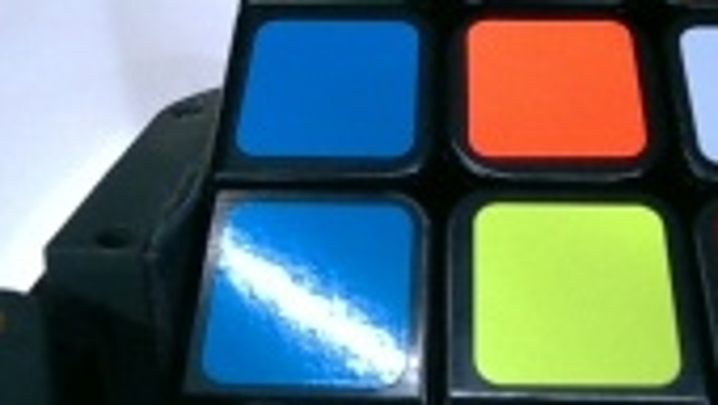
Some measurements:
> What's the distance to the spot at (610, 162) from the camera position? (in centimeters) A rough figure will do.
8
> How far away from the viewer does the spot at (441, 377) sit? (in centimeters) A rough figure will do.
7
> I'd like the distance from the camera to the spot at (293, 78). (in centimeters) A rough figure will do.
9
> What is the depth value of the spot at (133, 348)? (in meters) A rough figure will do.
0.08
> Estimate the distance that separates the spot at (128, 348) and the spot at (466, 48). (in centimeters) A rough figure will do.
4
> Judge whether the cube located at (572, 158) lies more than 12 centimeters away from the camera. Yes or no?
no
